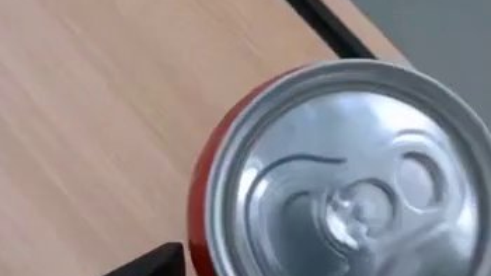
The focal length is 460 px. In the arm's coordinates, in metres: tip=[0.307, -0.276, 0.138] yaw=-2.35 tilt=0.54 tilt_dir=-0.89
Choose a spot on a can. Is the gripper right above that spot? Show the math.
Can: at (351, 208)
Going straight down, the gripper lands at: (344, 258)
Offset right in the picture ≈ -0.003 m
Offset up in the picture ≈ 0.009 m
Picture right, in the arm's axes = (cos(yaw), sin(yaw)) = (cos(-2.35), sin(-2.35)) = (-0.703, -0.711)
Picture up, in the arm's axes = (-sin(yaw), cos(yaw)) = (0.711, -0.703)
Move = offset right * picture right + offset up * picture up = -0.003 * (-0.703, -0.711) + 0.009 * (0.711, -0.703) = (0.009, -0.004) m
New position = tip + move = (0.307, -0.276) + (0.009, -0.004) = (0.316, -0.280) m
Length of the move = sqrt(0.009^2 + (-0.004)^2) = 0.010 m
Lined up (within 0.02 m)? 0.010 < 0.02, so yes
